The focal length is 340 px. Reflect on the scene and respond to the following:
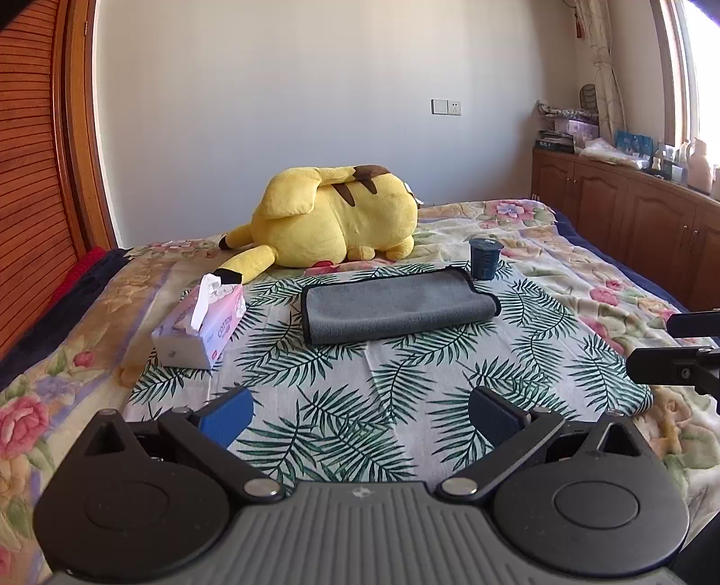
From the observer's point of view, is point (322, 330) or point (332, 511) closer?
point (332, 511)

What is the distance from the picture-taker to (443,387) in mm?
352

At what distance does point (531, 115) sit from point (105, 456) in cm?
208.4

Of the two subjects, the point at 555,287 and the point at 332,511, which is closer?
the point at 332,511

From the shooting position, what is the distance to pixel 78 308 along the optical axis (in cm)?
49.1

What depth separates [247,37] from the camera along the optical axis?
1103 mm

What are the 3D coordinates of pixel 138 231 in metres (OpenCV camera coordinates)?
(-1.216, -0.434, 1.473)

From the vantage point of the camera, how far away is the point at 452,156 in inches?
61.86

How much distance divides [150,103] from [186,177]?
462 millimetres

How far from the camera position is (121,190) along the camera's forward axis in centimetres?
134.1

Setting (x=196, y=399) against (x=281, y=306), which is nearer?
(x=196, y=399)

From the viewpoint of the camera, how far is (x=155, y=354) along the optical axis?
416mm

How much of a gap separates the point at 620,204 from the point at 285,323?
142.8 centimetres

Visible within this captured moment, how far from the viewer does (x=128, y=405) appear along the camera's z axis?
0.33 metres

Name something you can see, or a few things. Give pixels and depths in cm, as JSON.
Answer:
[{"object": "palm-leaf cloth", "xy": [360, 387], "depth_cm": 35.6}, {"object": "pink tissue box", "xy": [203, 326], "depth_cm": 37.8}, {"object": "dark blue cup", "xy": [485, 258], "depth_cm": 55.7}, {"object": "yellow plush toy", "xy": [333, 216], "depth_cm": 67.6}, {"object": "grey towel", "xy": [398, 306], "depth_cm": 48.8}]

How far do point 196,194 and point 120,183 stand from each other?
0.47m

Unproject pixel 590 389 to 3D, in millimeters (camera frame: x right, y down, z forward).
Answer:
(266, 92, 320)

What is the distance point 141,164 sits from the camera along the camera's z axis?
1.31 m
